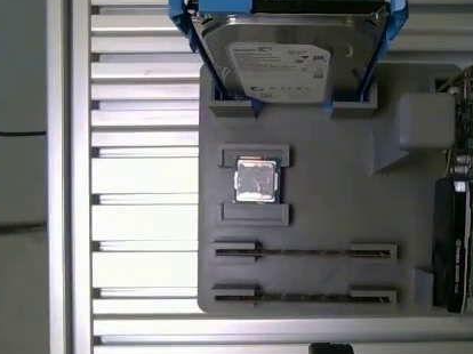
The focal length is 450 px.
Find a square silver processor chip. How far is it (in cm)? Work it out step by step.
Position in the image: (257, 174)
Opposite edges: (234, 180), (278, 180)
Apparent span = 278 − 234 = 44 px
Physical span ≈ 3.4 cm
Depth = focal length × physical span / apparent span = 450 × 3.4 / 44 = 34.8 cm
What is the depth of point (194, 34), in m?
0.242
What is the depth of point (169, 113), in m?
0.375
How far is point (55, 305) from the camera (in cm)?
37.2
